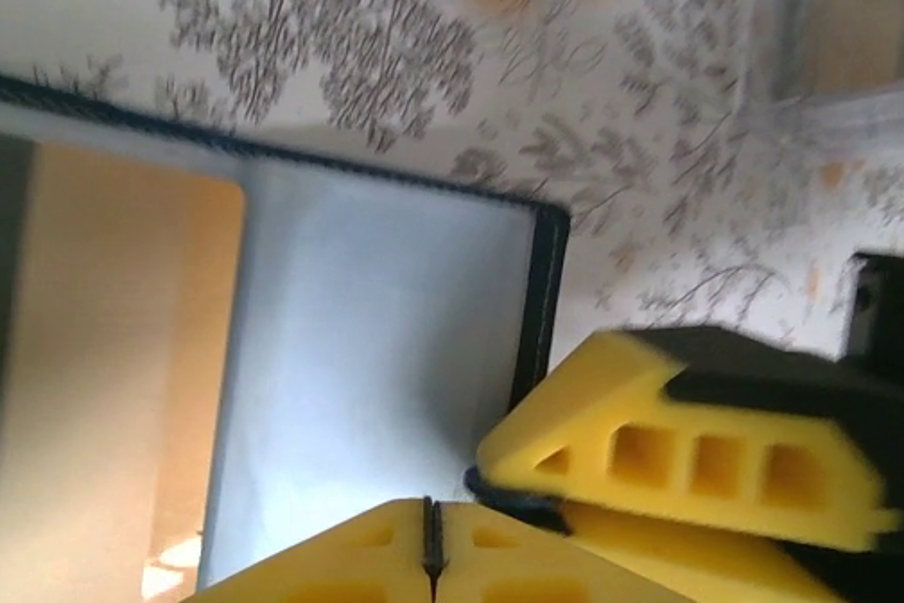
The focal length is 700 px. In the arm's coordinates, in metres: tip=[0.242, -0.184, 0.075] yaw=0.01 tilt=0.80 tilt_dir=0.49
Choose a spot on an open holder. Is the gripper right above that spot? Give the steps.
Open holder: at (379, 368)
Spot straight below the gripper: (219, 430)
Offset right in the picture ≈ 0.043 m
Offset up in the picture ≈ 0.005 m
Picture right, in the arm's axes = (cos(yaw), sin(yaw)) = (cos(0.01), sin(0.01)) = (1.000, 0.010)
Picture up, in the arm's axes = (-sin(yaw), cos(yaw)) = (-0.010, 1.000)
Move = offset right · picture right + offset up · picture up = 0.043 · (1.000, 0.010) + 0.005 · (-0.010, 1.000) = (0.043, 0.005) m
New position = tip + move = (0.242, -0.184) + (0.043, 0.005) = (0.285, -0.179) m
Distance to move = √(0.043² + 0.005²) = 0.043 m
Lined up (within 0.02 m)? 0.043 ≥ 0.02, so no
